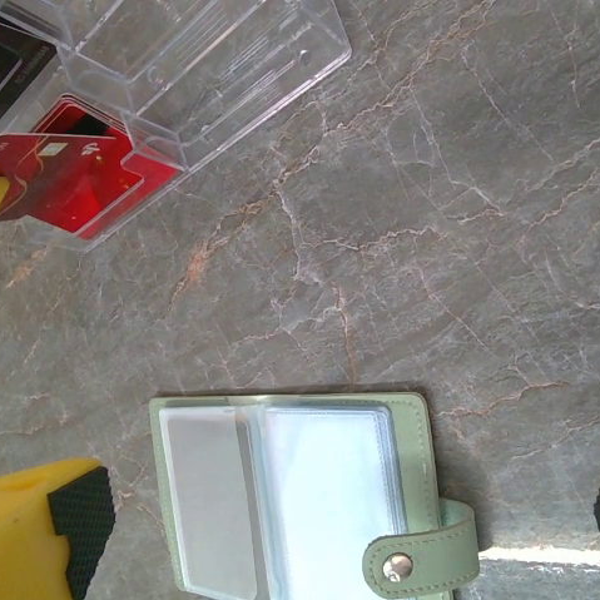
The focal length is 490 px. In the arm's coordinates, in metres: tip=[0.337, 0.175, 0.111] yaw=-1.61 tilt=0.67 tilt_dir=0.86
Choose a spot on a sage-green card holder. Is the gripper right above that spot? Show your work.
Sage-green card holder: at (301, 497)
Where the gripper would land: (493, 382)
Offset right in the image ≈ -0.079 m
Offset up in the image ≈ -0.058 m
Image right, in the arm's axes = (cos(yaw), sin(yaw)) = (cos(-1.61), sin(-1.61)) = (-0.039, -0.999)
Image up, in the arm's axes = (-sin(yaw), cos(yaw)) = (0.999, -0.039)
Move = offset right × image right + offset up × image up = -0.079 × (-0.039, -0.999) + (-0.058) × (0.999, -0.039) = (-0.055, 0.081) m
Goal = tip + move = (0.337, 0.175) + (-0.055, 0.081) = (0.282, 0.256) m
Distance to move = √((-0.055)² + 0.081²) = 0.098 m
Lined up (within 0.02 m)? 0.098 ≥ 0.02, so no
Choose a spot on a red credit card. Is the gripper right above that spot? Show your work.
Red credit card: at (44, 165)
Where the gripper would land: (493, 382)
Offset right in the image ≈ -0.168 m
Offset up in the image ≈ 0.083 m
Image right, in the arm's axes = (cos(yaw), sin(yaw)) = (cos(-1.61), sin(-1.61)) = (-0.039, -0.999)
Image up, in the arm's axes = (-sin(yaw), cos(yaw)) = (0.999, -0.039)
Move = offset right × image right + offset up × image up = -0.168 × (-0.039, -0.999) + 0.083 × (0.999, -0.039) = (0.089, 0.165) m
Goal = tip + move = (0.337, 0.175) + (0.089, 0.165) = (0.426, 0.340) m
Distance to move = √(0.089² + 0.165²) = 0.187 m
Lined up (within 0.02 m)? 0.187 ≥ 0.02, so no
